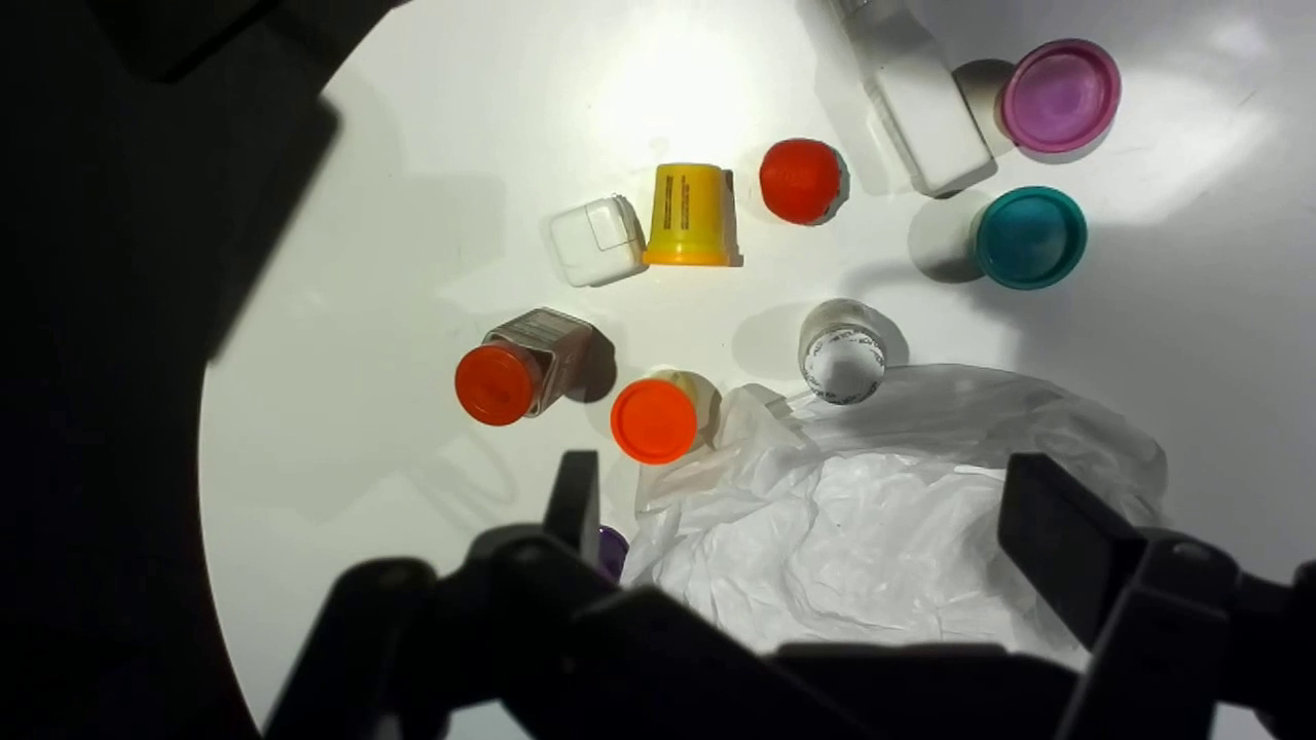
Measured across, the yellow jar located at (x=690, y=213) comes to 4.0 centimetres.
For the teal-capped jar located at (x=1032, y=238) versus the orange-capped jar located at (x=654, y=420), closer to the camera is the teal-capped jar.
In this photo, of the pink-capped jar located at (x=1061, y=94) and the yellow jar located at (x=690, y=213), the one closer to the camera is the pink-capped jar.
